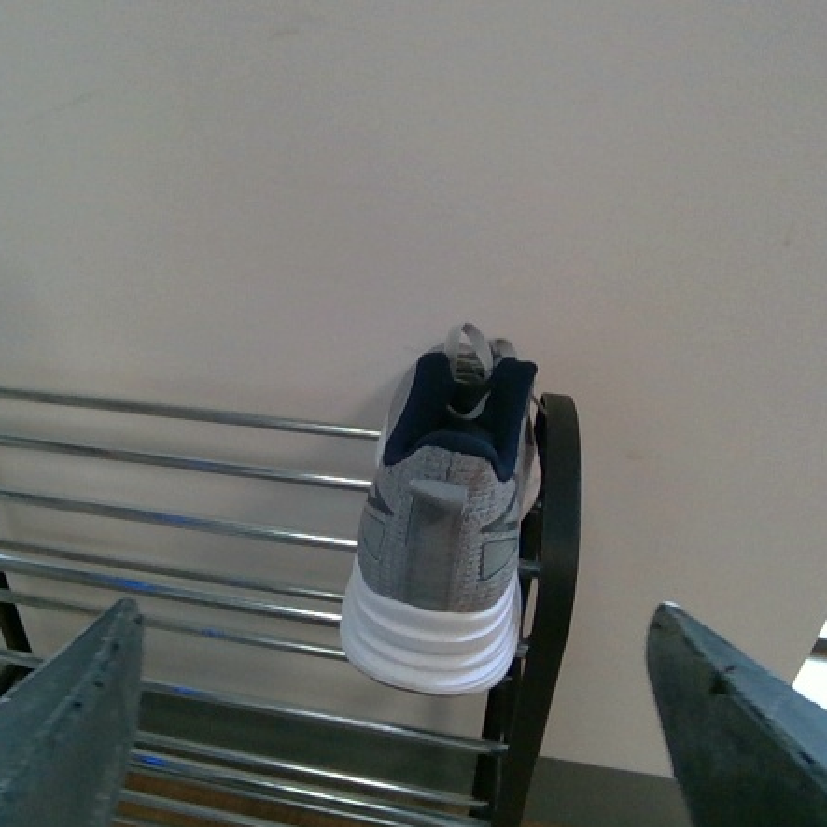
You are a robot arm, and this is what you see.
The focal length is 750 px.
will need to grip the floor sneaker, how wide is it
2.5 in
Where along the depth axis is the floor sneaker, counting from the camera?
11.9 in
